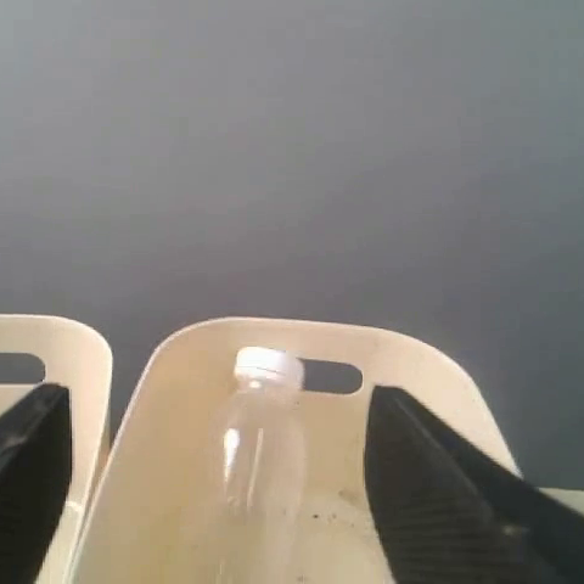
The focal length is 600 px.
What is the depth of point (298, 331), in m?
0.366
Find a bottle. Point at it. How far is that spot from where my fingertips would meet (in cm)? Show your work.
Where the fingertips would meet: pixel (223, 426), depth ~ 12.0 cm
Bottle: pixel (258, 455), depth ~ 41.0 cm
Ahead = object depth - fingertip depth = 41.0 - 12.0 = 29.0 cm
Right of the fingertips ~ 2.3 cm
Down from the fingertips ~ 9.7 cm
Total distance = sqrt(ahead**2 + right**2 + down**2) = sqrt(29.0**2 + 2.3**2 + 9.7**2) = 30.7 cm
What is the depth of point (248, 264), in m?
0.675
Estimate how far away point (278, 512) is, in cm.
40.0
